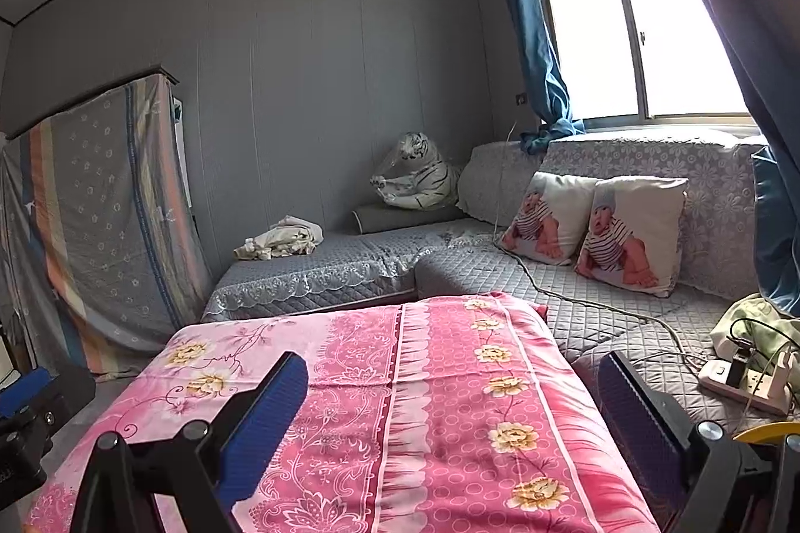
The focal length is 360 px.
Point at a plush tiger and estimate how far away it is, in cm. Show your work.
Pixel: (413, 175)
Endpoints: (389, 152), (442, 205)
Apparent size = sqrt((442 - 389)^2 + (205 - 152)^2) = 75 px
Real size ≈ 48.6 cm
Depth = focal length * real size / apparent size = 360 * 48.6 / 75 = 233.3 cm
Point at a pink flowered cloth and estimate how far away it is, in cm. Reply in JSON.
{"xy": [449, 482], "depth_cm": 28.3}
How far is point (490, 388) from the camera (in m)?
0.408
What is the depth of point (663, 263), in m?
0.947
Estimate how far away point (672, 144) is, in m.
1.087
